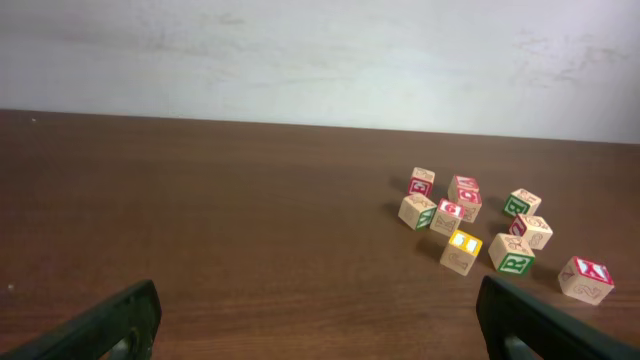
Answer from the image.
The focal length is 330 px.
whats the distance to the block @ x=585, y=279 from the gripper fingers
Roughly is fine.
14 inches

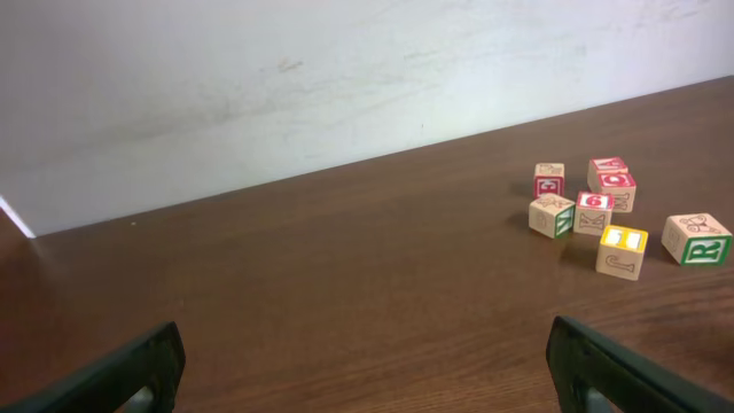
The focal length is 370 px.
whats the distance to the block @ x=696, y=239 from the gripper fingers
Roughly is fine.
13 inches

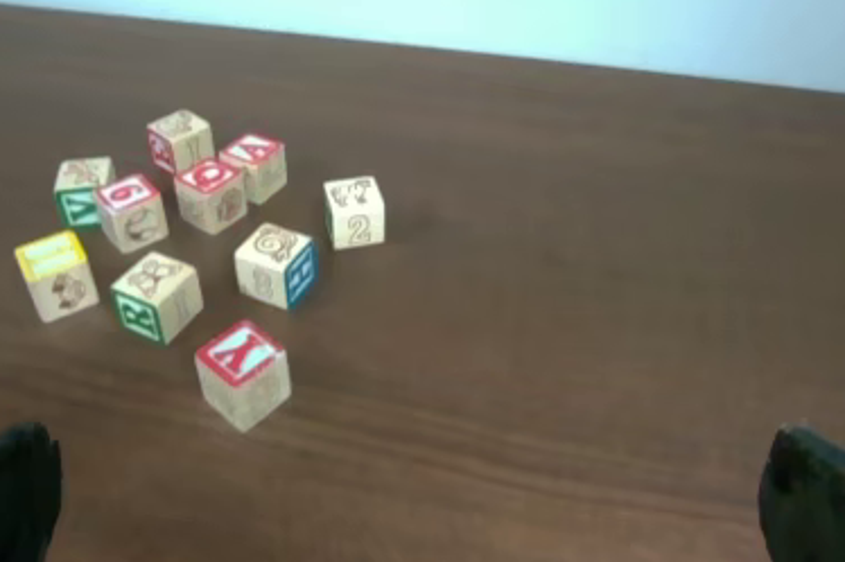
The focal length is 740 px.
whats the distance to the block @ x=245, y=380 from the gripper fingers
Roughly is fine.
9 inches

